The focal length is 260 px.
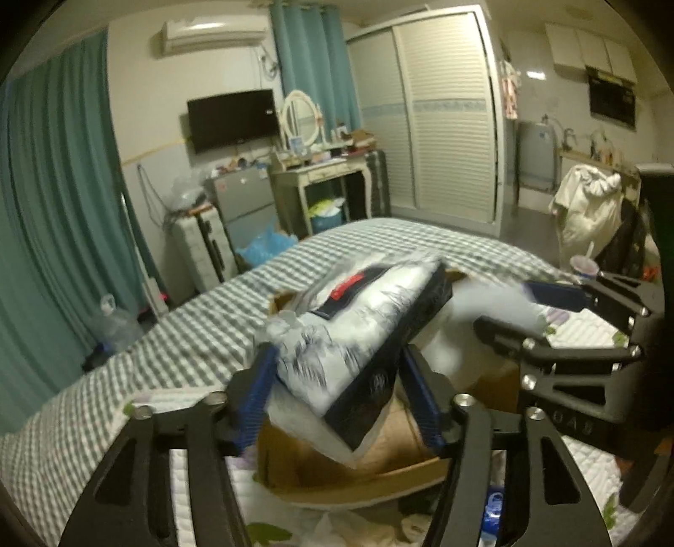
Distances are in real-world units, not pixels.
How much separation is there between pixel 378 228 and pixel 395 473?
559 millimetres

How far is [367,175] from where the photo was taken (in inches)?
84.49

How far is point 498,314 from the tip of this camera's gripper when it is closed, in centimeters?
10.3

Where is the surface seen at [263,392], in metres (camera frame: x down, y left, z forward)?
(0.041, 0.026, 0.088)

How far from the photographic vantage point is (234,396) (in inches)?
3.09

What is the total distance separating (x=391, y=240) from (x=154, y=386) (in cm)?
50.5

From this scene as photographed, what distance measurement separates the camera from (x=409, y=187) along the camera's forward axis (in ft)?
7.736

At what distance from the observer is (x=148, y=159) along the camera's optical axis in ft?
4.289

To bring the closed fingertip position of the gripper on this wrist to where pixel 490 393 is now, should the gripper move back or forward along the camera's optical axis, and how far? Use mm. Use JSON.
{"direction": "forward", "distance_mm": 74}

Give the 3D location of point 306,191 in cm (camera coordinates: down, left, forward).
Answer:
(-75.1, 22.2, 204.5)

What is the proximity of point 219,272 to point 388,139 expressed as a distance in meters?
1.971

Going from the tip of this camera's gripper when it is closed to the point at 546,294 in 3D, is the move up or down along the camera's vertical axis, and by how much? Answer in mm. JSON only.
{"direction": "up", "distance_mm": 27}

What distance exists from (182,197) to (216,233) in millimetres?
328

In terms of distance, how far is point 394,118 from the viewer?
2072 mm

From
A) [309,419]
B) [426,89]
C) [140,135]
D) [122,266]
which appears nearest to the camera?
[309,419]

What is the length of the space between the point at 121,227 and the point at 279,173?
128.4 centimetres

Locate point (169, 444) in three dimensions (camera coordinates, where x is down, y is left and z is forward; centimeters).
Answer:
(5.4, 5.5, 6.2)

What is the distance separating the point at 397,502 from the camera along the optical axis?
0.160 m

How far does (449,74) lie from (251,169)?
1754 millimetres

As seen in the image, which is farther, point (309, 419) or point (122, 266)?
point (122, 266)

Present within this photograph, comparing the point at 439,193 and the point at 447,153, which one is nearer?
the point at 447,153

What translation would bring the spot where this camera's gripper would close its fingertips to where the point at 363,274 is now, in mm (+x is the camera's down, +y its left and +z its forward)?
(-40, -17, 11)

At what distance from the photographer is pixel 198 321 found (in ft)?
1.234

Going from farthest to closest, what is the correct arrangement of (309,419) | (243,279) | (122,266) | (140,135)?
(122,266)
(140,135)
(243,279)
(309,419)

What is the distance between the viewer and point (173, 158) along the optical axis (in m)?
1.430

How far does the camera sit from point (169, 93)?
1197 millimetres

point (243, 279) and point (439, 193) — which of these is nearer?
point (243, 279)
